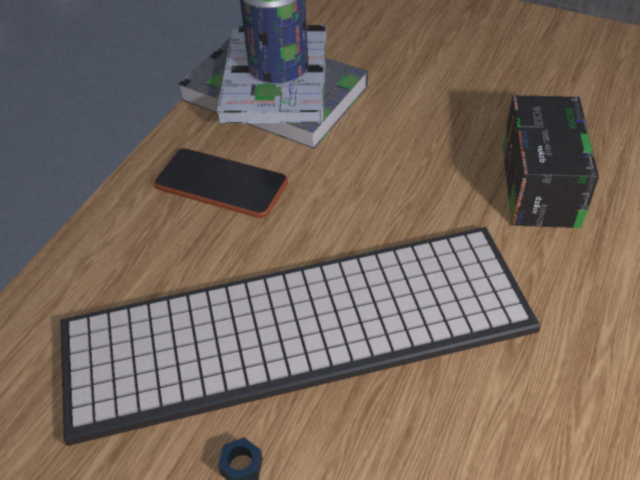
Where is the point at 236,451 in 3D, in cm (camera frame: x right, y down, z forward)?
(-6.9, 17.6, 62.0)

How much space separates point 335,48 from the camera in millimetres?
1014

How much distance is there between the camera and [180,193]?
2.720ft

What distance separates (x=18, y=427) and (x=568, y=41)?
81.9 centimetres

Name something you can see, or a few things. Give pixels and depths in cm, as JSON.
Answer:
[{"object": "nut", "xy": [237, 451], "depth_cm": 62.1}, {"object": "box", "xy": [548, 162], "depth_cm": 74.2}]

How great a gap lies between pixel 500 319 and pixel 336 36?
515 mm

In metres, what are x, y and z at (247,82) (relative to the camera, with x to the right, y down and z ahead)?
(-0.087, -0.190, 0.900)

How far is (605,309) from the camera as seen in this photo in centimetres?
71.4

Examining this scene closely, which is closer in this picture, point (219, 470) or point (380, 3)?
point (219, 470)

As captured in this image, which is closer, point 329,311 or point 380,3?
point 329,311

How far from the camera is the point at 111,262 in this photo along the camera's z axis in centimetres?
77.4

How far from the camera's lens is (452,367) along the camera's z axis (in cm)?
67.7

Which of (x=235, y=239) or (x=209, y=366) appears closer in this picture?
(x=209, y=366)

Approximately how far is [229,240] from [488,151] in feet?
1.047

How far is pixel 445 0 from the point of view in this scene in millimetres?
1085

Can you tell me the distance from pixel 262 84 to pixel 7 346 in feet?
1.353

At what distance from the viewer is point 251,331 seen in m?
0.690

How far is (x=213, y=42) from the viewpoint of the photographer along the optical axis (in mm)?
2279
